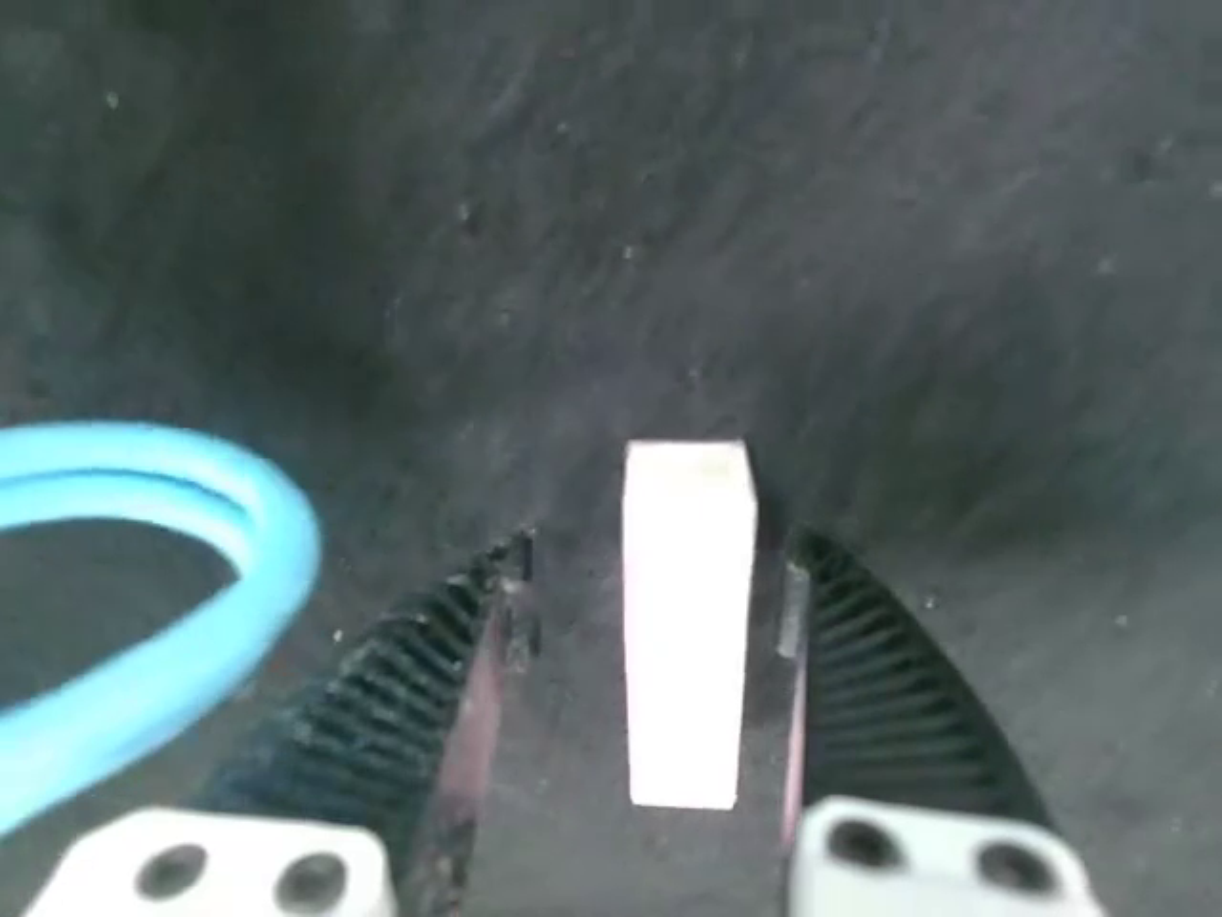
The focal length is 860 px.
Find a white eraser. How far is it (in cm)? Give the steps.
Pixel: (682, 631)
Opposite edges: (623, 625), (747, 625)
Apparent size = 747 − 623 = 124 px
Actual size ≈ 1.8 cm
Depth = focal length × actual size ÷ apparent size = 860 × 1.8 ÷ 124 = 12.5 cm
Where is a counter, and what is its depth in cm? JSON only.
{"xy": [860, 230], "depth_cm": 10.1}
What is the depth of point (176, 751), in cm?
16.5
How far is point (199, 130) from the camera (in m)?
0.101
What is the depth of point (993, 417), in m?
0.112
